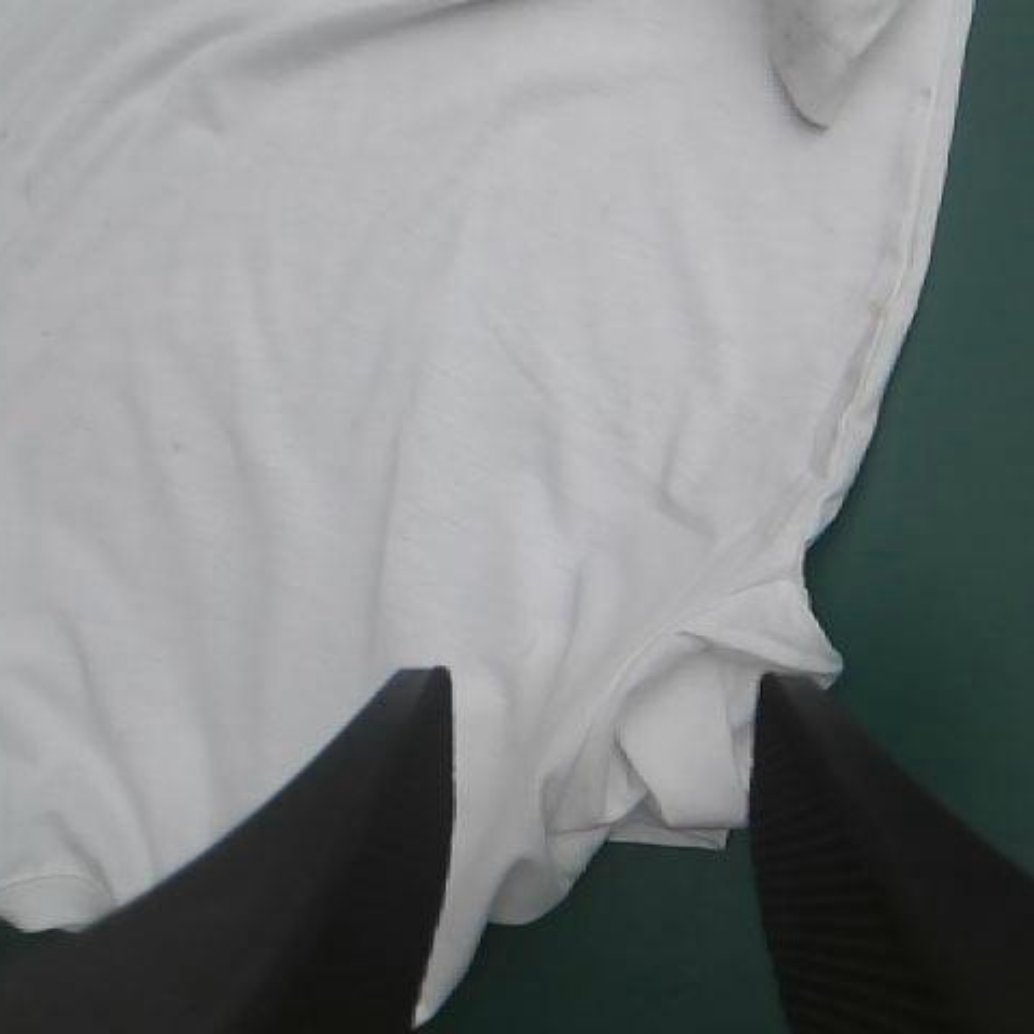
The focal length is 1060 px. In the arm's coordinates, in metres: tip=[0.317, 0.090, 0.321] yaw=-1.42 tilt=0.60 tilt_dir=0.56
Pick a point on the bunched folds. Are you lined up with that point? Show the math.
Bunched folds: at (711, 744)
Where the gripper would land, going straight down: (782, 699)
Offset right in the picture: about -0.021 m
Offset up in the picture: about -0.014 m
Picture right, in the arm's axes = (cos(yaw), sin(yaw)) = (cos(-1.42), sin(-1.42)) = (0.150, -0.989)
Picture up, in the arm's axes = (-sin(yaw), cos(yaw)) = (0.989, 0.150)
Move = offset right * picture right + offset up * picture up = -0.021 * (0.150, -0.989) + (-0.014) * (0.989, 0.150) = (-0.017, 0.019) m
Goal = tip + move = (0.317, 0.090) + (-0.017, 0.019) = (0.300, 0.109) m
Distance to move = sqrt((-0.017)^2 + 0.019^2) = 0.025 m
Lined up (within 0.02 m)? 0.025 >= 0.02, so no
